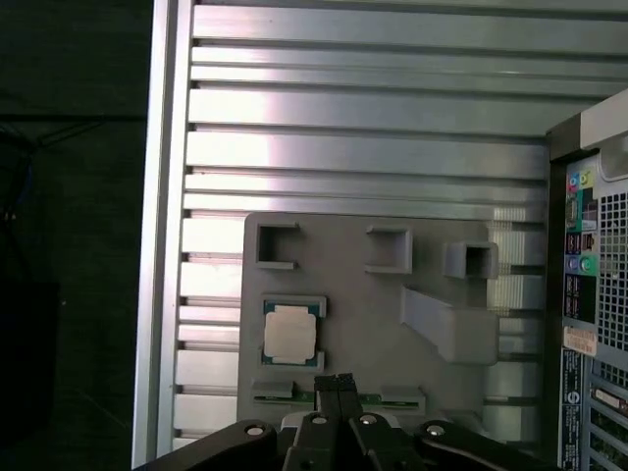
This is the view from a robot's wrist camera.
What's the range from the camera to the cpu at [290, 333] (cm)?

33.0

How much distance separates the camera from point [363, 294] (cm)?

34.6

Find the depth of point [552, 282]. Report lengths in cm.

33.5

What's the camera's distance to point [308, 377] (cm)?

34.3

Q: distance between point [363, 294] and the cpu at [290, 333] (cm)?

7.2

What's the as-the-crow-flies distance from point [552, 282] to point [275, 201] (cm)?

25.4

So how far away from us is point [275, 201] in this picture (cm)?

35.6

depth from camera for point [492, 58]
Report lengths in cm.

35.9

